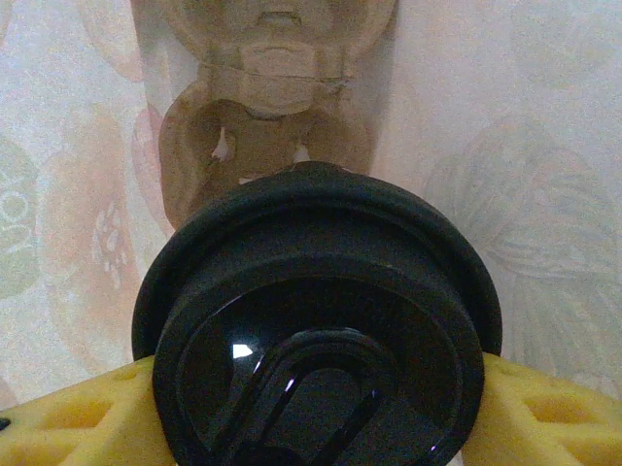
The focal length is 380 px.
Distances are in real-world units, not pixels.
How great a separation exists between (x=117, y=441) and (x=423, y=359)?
57 millimetres

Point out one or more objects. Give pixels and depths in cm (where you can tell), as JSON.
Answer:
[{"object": "coffee cup", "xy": [316, 321], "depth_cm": 7.2}, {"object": "cardboard carrier", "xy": [263, 146]}]

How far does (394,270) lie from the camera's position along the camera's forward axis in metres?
0.066

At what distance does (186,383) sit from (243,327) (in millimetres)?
17

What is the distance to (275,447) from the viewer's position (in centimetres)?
7.9

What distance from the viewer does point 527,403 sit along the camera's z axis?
0.223 feet

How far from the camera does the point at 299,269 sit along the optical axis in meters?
0.066

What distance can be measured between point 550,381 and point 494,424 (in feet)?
0.049

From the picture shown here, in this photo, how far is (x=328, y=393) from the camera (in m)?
0.075

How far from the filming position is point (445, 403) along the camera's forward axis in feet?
0.255

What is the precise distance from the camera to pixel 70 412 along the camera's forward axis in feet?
0.233

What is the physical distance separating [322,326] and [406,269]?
0.063ft

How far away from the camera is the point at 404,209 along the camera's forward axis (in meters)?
0.078

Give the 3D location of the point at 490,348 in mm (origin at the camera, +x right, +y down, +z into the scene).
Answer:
(43, 28, 92)

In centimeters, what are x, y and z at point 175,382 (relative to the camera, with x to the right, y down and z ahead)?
(-2.7, 2.9, 7.4)
